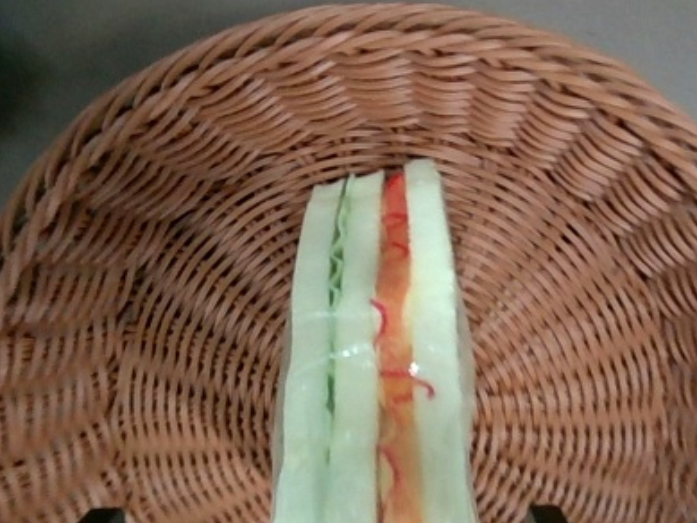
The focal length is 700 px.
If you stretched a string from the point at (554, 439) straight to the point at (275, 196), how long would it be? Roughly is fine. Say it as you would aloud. fourteen centimetres
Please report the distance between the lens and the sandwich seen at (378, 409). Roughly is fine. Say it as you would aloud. nineteen centimetres
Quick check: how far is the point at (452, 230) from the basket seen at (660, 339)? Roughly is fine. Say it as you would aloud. nine centimetres
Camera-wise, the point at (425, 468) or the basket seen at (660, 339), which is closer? the point at (425, 468)
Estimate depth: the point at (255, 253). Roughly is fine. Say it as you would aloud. twenty-seven centimetres
